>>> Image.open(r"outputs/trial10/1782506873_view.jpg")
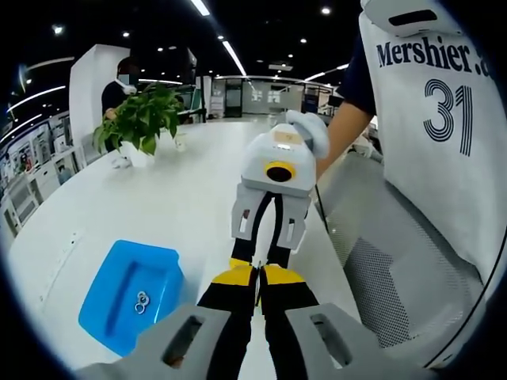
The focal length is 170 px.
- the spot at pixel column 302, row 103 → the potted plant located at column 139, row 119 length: 5967mm
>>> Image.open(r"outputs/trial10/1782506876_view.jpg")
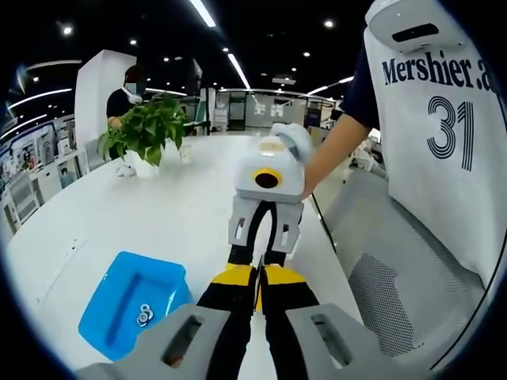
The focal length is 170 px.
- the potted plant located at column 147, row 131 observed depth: 465mm
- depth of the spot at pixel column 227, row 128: 5432mm
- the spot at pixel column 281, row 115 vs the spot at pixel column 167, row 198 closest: the spot at pixel column 167, row 198
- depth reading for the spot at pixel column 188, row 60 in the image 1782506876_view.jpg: 2920mm
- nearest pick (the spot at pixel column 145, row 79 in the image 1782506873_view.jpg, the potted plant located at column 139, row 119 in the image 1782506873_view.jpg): the potted plant located at column 139, row 119 in the image 1782506873_view.jpg
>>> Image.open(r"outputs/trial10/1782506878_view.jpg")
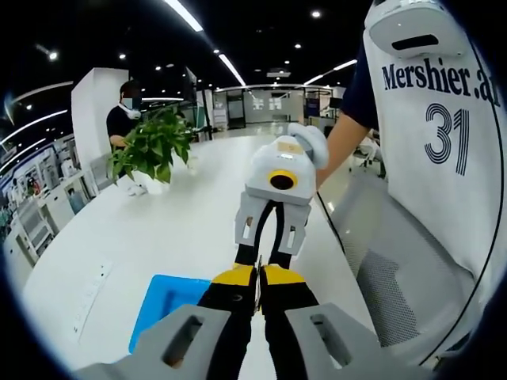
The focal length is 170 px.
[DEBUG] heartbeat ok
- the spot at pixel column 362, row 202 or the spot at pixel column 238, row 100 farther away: the spot at pixel column 238, row 100
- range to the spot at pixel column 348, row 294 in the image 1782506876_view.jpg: 199mm
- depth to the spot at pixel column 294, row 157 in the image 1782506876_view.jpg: 166mm
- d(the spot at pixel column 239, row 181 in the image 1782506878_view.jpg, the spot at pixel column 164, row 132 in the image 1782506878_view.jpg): 362mm
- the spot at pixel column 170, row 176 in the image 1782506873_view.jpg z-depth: 505mm
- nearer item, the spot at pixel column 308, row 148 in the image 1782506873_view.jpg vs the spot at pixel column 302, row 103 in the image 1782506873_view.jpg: the spot at pixel column 308, row 148 in the image 1782506873_view.jpg
